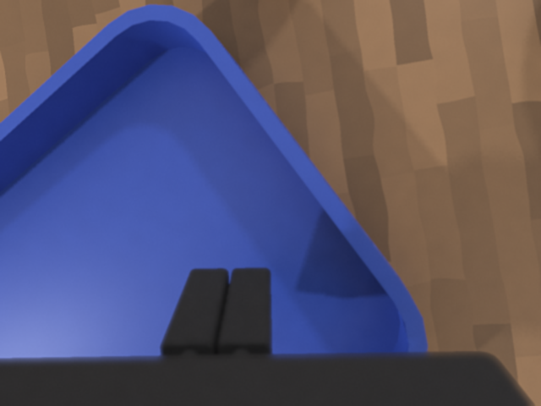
the tray seen at <172, 201> ↔ the spot at <2, 189> distance: 60 millimetres
the tray seen at <172, 201> depth value: 127 millimetres
camera depth of the spot at <480, 72>: 113 millimetres
the spot at <63, 265> range from camera: 134 millimetres
viewer distance to the spot at <73, 238>: 133 millimetres
